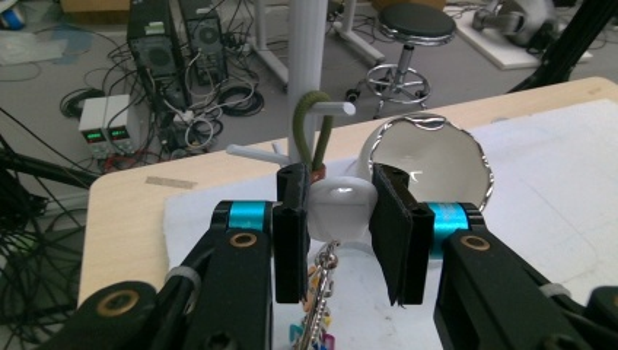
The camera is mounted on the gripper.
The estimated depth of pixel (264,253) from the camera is 6.6 cm.
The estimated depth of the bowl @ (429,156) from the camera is 36.9 cm.
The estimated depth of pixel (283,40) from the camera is 200.2 cm.
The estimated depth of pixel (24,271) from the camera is 90.8 cm.
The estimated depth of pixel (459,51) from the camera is 208.1 cm.
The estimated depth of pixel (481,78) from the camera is 187.5 cm.
